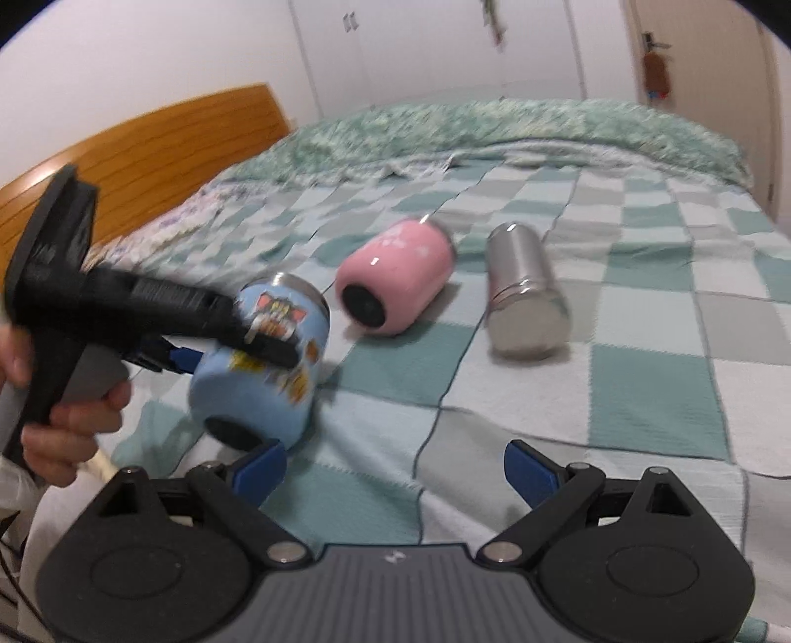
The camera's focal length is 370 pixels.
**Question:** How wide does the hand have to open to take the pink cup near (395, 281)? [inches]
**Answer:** 3.1 inches

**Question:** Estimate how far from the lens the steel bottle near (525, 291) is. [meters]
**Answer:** 0.241 meters

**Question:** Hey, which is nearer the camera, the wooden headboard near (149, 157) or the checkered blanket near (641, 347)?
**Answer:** the checkered blanket

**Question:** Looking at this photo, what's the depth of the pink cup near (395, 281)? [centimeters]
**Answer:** 29.2 centimeters

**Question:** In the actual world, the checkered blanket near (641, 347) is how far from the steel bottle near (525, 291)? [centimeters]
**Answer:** 10.5 centimeters

